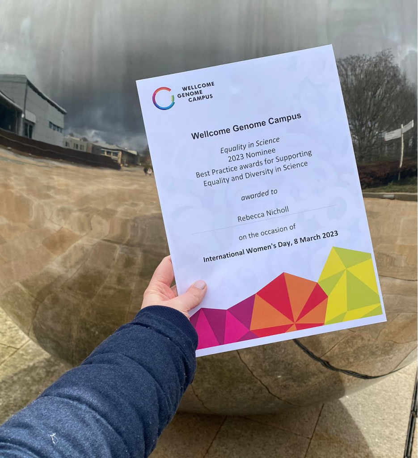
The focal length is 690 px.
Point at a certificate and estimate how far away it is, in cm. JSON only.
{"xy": [263, 198], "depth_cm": 72.0}
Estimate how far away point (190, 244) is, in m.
0.723
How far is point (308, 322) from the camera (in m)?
0.746
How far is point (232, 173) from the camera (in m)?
0.714
